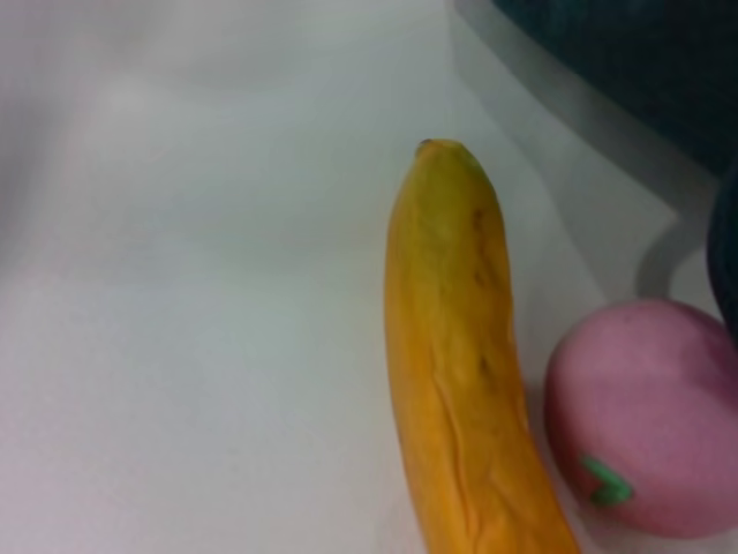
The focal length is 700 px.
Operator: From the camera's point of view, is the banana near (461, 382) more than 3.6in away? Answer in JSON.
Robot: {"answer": true}
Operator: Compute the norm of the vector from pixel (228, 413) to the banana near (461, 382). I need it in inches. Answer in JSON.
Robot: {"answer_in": 3.2}
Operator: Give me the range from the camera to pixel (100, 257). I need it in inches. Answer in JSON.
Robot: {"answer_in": 9.6}
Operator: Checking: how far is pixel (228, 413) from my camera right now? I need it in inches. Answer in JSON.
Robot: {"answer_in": 9.4}
